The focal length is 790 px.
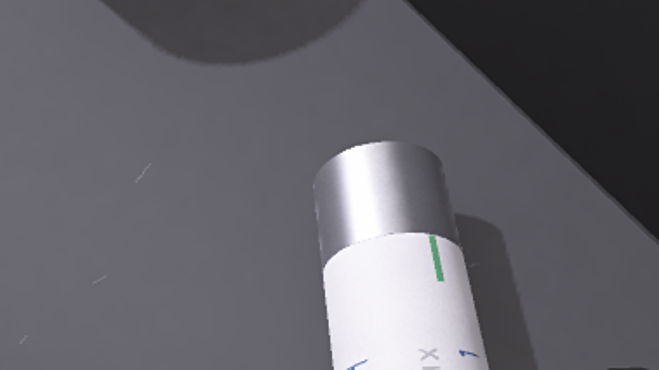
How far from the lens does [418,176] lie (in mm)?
186

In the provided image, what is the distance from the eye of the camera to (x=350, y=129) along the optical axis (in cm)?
23.4

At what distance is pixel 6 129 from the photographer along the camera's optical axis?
0.258m

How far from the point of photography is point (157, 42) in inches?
10.52

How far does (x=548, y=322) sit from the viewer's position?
7.62 inches

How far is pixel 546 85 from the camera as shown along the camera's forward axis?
2.896 feet

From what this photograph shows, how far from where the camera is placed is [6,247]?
23.1 centimetres

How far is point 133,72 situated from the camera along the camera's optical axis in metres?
0.262

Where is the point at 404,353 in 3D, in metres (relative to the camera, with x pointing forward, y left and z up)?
(0.160, -0.015, -0.034)

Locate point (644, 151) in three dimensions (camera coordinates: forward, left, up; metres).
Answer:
(0.786, -0.298, 0.031)
